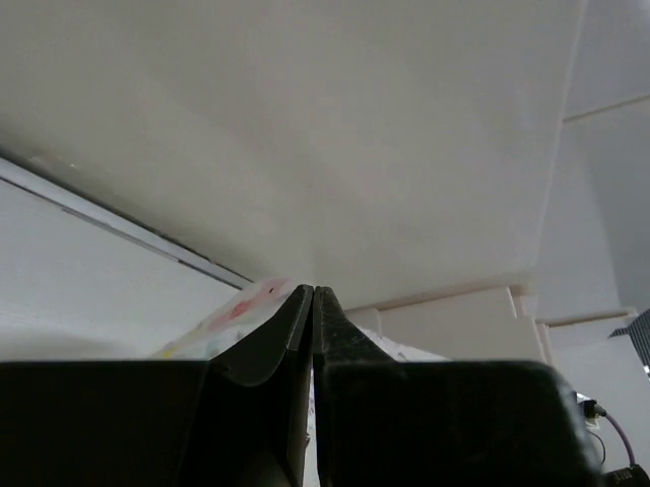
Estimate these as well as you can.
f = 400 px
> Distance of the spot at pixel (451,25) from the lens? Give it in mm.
about 324 millimeters
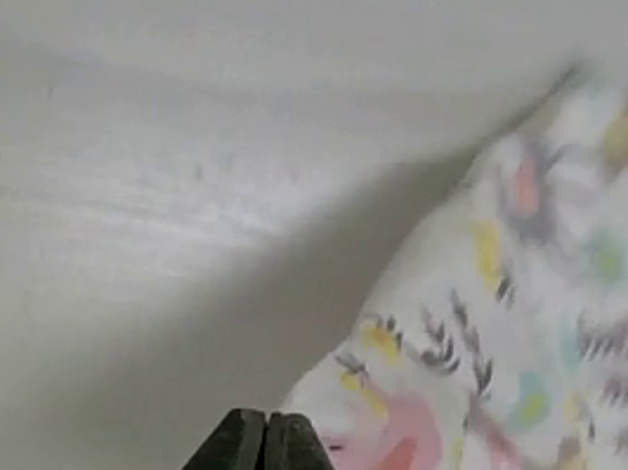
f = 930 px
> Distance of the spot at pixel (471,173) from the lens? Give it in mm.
about 410 millimeters
